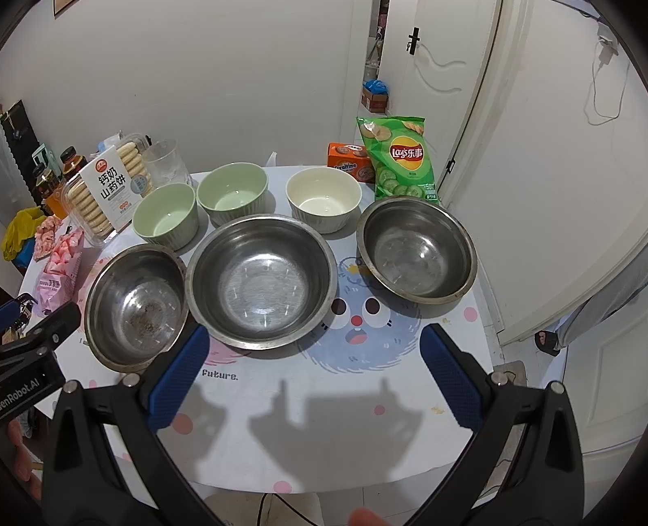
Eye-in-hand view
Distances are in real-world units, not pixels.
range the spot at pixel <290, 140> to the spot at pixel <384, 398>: 105 cm
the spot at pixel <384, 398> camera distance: 26 cm
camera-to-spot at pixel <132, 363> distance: 22 cm
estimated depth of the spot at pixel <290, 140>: 100 cm
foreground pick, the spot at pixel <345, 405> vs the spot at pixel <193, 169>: the spot at pixel <345, 405>
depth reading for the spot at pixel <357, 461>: 22 cm
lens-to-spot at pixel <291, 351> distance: 29 cm
